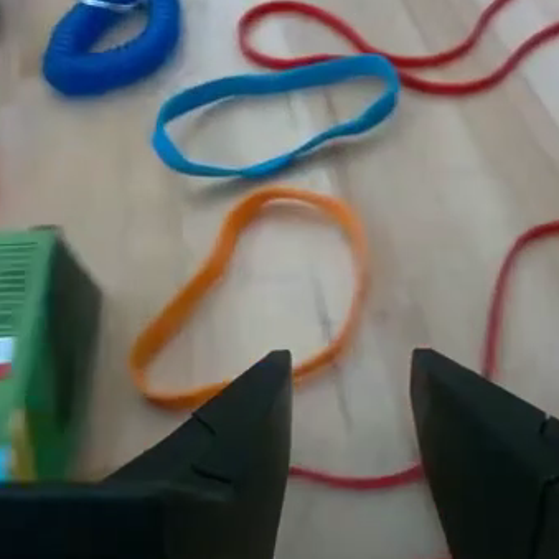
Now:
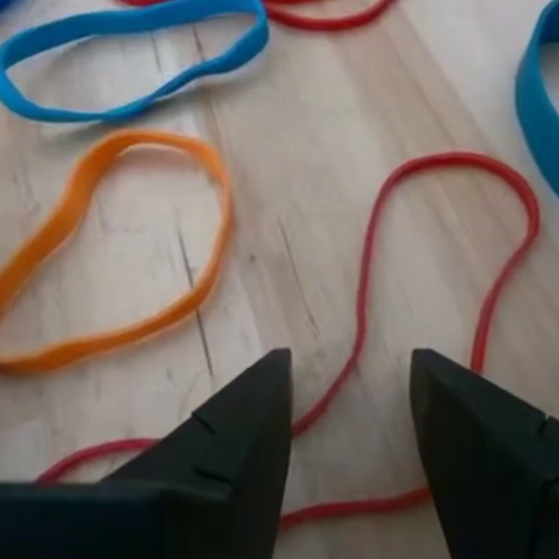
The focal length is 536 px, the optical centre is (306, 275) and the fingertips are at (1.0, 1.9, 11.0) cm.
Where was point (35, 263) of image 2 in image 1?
[187, 307]
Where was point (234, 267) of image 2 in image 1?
[367, 323]
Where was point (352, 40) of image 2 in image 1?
[475, 103]
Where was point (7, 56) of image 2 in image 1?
[164, 116]
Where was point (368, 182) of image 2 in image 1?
[493, 243]
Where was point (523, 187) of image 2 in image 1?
out of view
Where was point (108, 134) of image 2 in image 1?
[250, 190]
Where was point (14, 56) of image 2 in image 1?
[168, 116]
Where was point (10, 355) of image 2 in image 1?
[166, 391]
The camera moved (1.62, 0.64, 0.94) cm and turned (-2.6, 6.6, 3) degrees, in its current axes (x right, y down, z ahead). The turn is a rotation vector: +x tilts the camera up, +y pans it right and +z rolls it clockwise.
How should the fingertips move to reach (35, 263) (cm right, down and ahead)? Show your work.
Same point in image 1: (187, 307)
Lens distortion: small
Corrected for the turn = (187, 307) rotated by (2.6, -6.6, -3) degrees = (122, 291)
Parallax in x = 122 - 35 = 87 px
Pixels from centre = 122 - 306 = -184 px
Depth = (focal length * move right - pixels from centre * move ahead) / parallax = (536 * 1.62 - (-184) * 0.94) / 87 = (868.32 - (-172.96)) / 87 = 1041.28 / 87 = 12.0 cm
Right of the camera = (x - centre x) * depth / focal length = (35 - 306) * 12.0 / 536 = -6.1 cm
Down from the camera = (y - centre y) * depth / focal length = (263 - 275) * 12.0 / 536 = -0.3 cm
Offset = (right, down, depth) - fingertips = (-6.1, -0.3, 12.0) - (1.0, 1.9, 11.0) = (-7.1, -2.2, 1.0) cm
Would closing now pinch that exact spot? no
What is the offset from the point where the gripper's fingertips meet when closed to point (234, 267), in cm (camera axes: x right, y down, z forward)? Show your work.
Same point in image 1: (367, 323)
Lens distortion: small
Corrected for the turn = (367, 323) rotated by (2.6, -6.6, -3) degrees = (307, 297)
Parallax in x = 307 - 234 = 73 px
Pixels from centre = 307 - 306 = 1 px
Depth = (focal length * move right - pixels from centre * move ahead) / parallax = (536 * 1.62 - 1 * 0.94) / 73 = (868.32 - 0.94) / 73 = 867.38 / 73 = 11.9 cm
Right of the camera = (x - centre x) * depth / focal length = (234 - 306) * 11.9 / 536 = -1.6 cm
Down from the camera = (y - centre y) * depth / focal length = (267 - 275) * 11.9 / 536 = -0.2 cm
Offset = (right, down, depth) - fingertips = (-1.6, -0.2, 11.9) - (1.0, 1.9, 11.0) = (-2.6, -2.1, 0.9) cm
Would closing now pinch that exact spot? no
